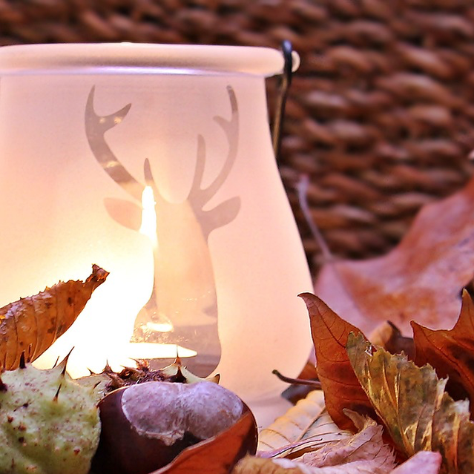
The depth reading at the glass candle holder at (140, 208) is 0.31 meters.
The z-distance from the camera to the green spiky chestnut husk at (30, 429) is 0.26 meters.
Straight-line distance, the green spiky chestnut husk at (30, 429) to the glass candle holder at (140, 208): 0.07 meters.
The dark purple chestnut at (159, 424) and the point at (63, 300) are 0.04 meters apart.
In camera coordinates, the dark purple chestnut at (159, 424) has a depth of 0.26 meters.
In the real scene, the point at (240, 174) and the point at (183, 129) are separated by 0.02 meters, point to point.
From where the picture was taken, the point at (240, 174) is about 0.32 meters away.
